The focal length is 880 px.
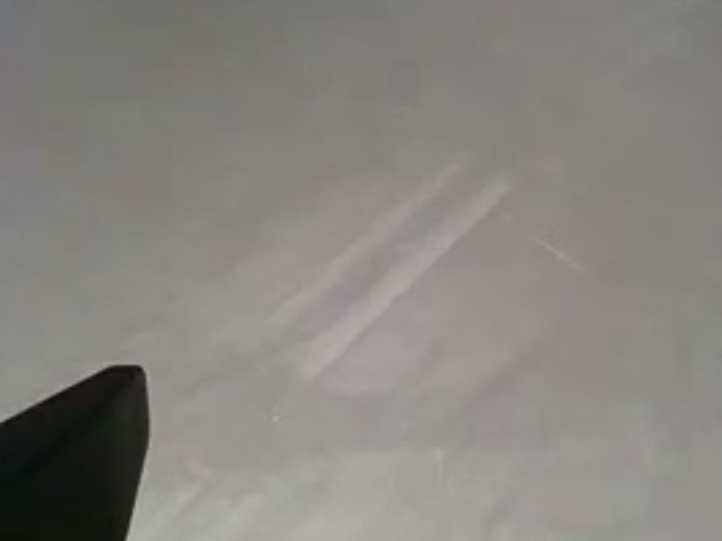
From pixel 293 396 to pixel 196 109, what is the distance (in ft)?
0.359

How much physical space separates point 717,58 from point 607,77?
0.062m

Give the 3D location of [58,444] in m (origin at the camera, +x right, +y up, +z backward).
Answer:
(-0.029, -0.016, -0.083)

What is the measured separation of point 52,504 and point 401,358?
0.163 meters

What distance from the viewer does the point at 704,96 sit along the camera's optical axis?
348mm

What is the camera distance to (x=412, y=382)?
23.6cm

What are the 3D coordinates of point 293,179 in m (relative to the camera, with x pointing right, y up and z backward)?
(-0.021, 0.029, -0.274)

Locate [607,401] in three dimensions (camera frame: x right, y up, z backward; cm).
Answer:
(6.8, -3.6, -24.5)

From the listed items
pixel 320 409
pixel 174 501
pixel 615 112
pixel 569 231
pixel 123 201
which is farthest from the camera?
pixel 615 112

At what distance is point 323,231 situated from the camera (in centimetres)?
26.3

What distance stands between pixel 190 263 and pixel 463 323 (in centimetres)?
7.9

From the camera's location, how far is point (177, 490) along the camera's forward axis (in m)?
0.204

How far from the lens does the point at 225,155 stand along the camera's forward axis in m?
0.274

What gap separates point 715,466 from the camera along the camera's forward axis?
0.238 meters

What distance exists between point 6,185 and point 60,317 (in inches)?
1.95

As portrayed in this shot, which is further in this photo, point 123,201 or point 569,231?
point 569,231

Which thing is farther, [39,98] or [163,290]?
[39,98]

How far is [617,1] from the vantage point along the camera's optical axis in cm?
38.1

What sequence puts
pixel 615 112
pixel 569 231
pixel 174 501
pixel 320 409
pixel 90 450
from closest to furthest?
pixel 90 450, pixel 174 501, pixel 320 409, pixel 569 231, pixel 615 112

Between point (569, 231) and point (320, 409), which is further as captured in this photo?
point (569, 231)

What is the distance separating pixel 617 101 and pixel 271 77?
134mm

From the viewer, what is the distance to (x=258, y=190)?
268mm

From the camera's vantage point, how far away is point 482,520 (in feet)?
0.705
